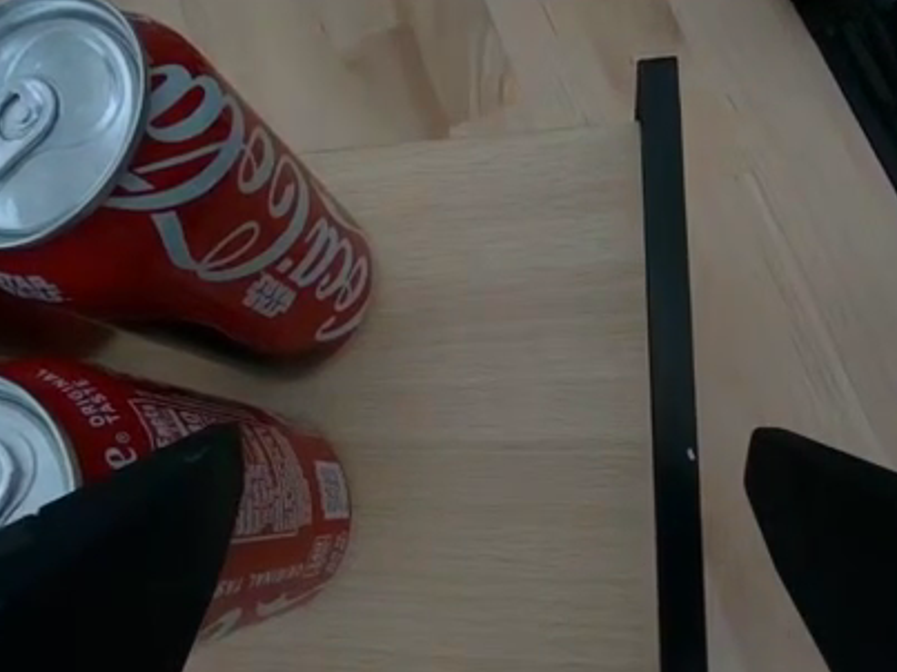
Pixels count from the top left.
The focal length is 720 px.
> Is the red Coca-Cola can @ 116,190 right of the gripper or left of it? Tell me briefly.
Left, I think.
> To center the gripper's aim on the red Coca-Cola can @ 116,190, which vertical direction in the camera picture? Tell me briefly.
Up, in the camera frame.
